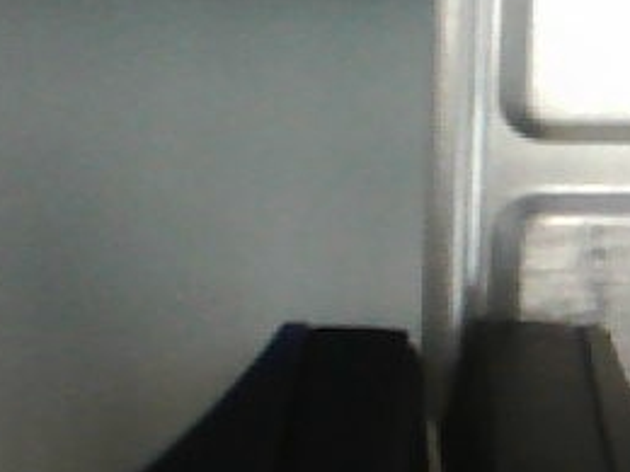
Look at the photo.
grey counter position in the image:
39,236
sensor-to-spot at pixel 464,95 distance:
5 inches
the spot at pixel 592,400 vs the spot at pixel 146,238 farther:
the spot at pixel 146,238
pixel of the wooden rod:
not in this picture
